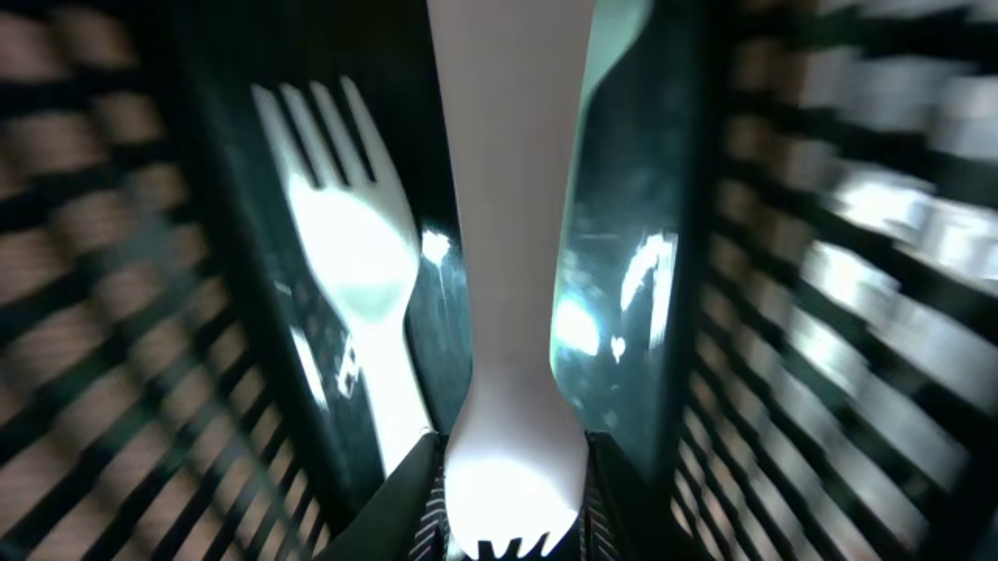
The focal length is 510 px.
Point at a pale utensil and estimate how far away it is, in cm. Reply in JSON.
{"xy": [351, 215], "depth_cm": 11.5}
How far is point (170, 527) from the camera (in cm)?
9.0
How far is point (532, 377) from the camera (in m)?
0.073
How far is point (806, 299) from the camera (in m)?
0.083
